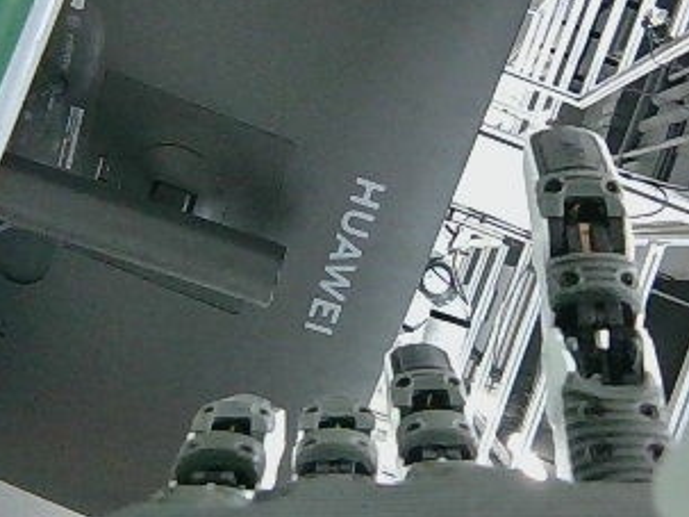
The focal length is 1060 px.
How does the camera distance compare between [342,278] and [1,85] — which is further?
[342,278]

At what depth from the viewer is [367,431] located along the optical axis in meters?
0.223

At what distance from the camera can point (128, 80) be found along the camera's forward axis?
0.622 m

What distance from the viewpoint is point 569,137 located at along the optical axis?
203 millimetres

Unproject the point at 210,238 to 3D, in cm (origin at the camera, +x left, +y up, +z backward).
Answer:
(7.3, 1.1, -57.4)

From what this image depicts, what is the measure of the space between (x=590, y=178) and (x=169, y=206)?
461 mm

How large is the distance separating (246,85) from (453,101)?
0.394 ft

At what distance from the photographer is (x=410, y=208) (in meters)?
0.621

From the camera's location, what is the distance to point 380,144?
0.610 metres

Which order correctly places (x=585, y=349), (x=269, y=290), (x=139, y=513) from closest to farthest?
(x=139, y=513), (x=585, y=349), (x=269, y=290)

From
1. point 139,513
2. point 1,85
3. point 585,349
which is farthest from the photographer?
point 1,85

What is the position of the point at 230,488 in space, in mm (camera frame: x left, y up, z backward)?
(18, -37, -174)

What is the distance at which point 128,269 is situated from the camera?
662mm

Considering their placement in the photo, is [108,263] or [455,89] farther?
[108,263]

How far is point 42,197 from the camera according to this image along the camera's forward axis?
562 millimetres

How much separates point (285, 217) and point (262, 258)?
0.213 ft

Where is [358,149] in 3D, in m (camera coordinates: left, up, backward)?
(-0.008, 0.064, -0.612)

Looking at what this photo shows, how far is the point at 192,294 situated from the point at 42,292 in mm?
101

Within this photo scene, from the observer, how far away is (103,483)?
2.412 feet

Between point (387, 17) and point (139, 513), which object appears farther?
point (387, 17)

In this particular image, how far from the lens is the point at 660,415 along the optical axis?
0.181 m

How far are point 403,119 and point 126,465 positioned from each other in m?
0.311

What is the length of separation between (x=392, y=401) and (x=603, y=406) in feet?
0.194
